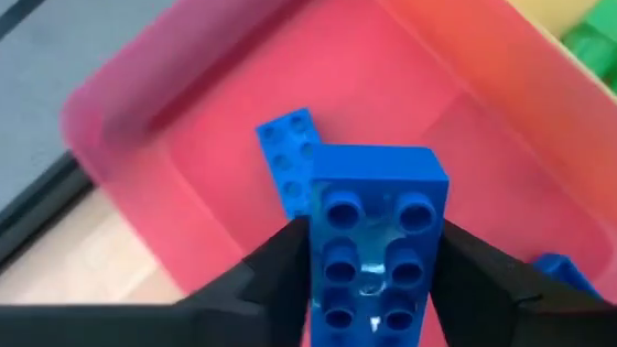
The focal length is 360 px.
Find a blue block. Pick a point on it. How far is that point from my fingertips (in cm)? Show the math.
Where the fingertips would meet: at (366, 236), depth ≈ 11.0 cm
Blue block: at (378, 183), depth ≈ 8.2 cm
Forward = object depth - fingertip depth = 8.2 - 11.0 = -2.8 cm
Right of the fingertips ≈ 0.0 cm
Down from the fingertips ≈ -1.7 cm
Distance = √(forward² + right² + down²) = √((-2.8)² + 0.0² + (-1.7)²) = 3.3 cm
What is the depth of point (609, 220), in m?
0.189
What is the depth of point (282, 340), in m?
0.072
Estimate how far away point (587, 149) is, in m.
0.165
